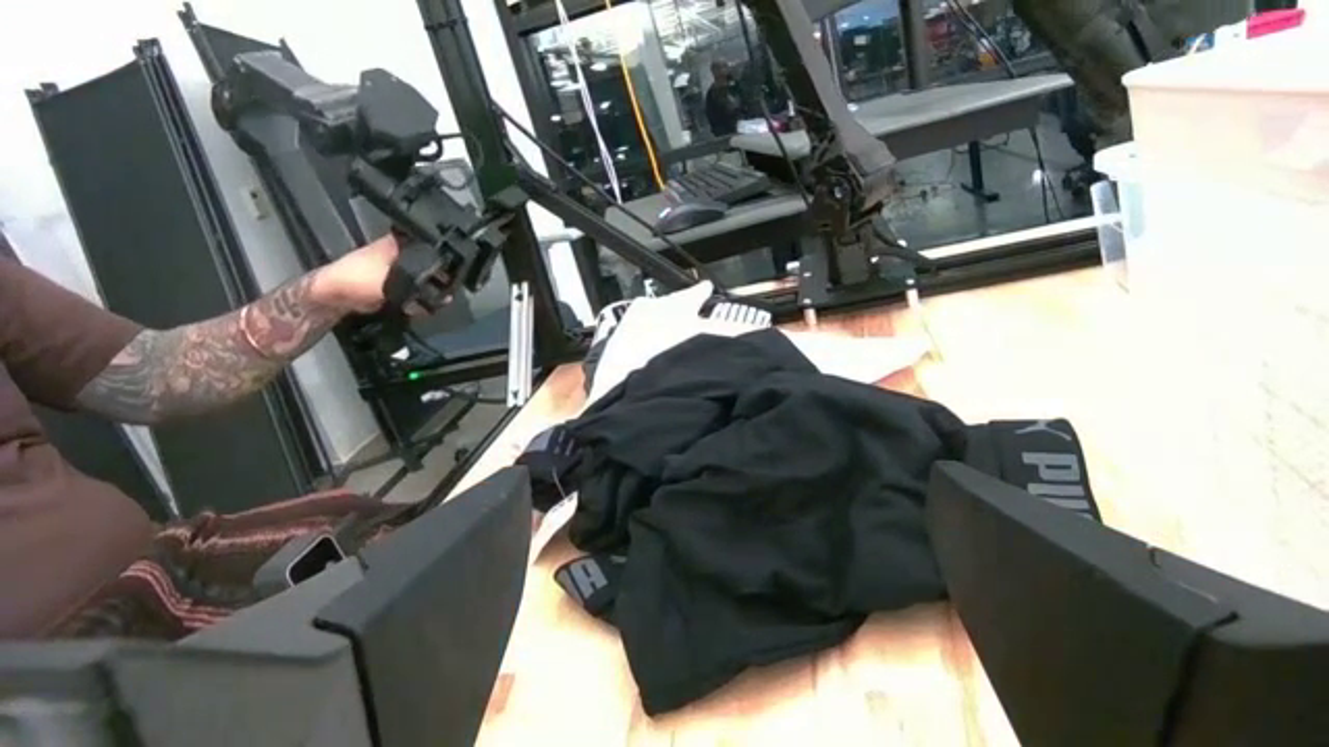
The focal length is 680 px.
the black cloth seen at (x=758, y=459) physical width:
22.5 centimeters
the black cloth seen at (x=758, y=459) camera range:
35.0 centimeters
